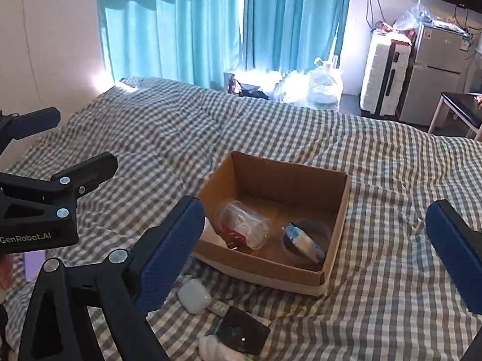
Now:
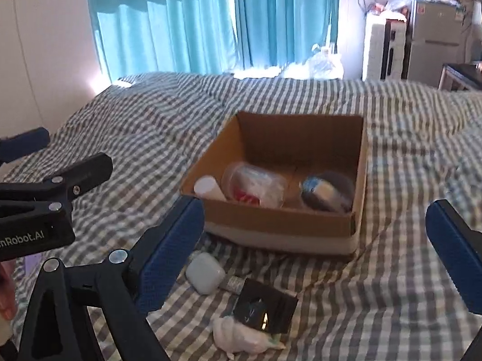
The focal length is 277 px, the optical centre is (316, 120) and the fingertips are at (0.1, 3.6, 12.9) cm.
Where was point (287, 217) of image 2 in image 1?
[268, 266]
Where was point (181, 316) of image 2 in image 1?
[172, 332]
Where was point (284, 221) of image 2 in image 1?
[265, 268]
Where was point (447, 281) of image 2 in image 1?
[394, 332]
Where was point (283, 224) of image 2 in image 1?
[264, 269]
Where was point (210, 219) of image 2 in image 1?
[200, 253]
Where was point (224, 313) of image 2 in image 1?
[208, 332]
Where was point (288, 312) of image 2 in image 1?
[261, 338]
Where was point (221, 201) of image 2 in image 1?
[210, 243]
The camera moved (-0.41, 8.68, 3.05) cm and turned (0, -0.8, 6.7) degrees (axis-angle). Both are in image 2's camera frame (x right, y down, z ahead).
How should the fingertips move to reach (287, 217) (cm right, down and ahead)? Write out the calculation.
Same point in image 1: (268, 266)
Lens distortion: too large to triangulate
Depth ≈ 28.2 cm
Right of the camera ≈ -3.1 cm
Down from the camera ≈ 10.3 cm
From the fingertips = (right, down, depth) − fingertips = (-3.1, 10.3, 28.2) − (0.1, 3.6, 12.9) = (-3.2, 6.7, 15.3) cm
Between the fingers? no
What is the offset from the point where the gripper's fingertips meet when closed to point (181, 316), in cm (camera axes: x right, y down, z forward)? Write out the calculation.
Same point in image 1: (172, 332)
Lens distortion: too large to triangulate
Depth ≈ 22.5 cm
Right of the camera ≈ -15.2 cm
Down from the camera ≈ 22.0 cm
From the fingertips = (right, down, depth) − fingertips = (-15.2, 22.0, 22.5) − (0.1, 3.6, 12.9) = (-15.3, 18.4, 9.6) cm
Between the fingers? no
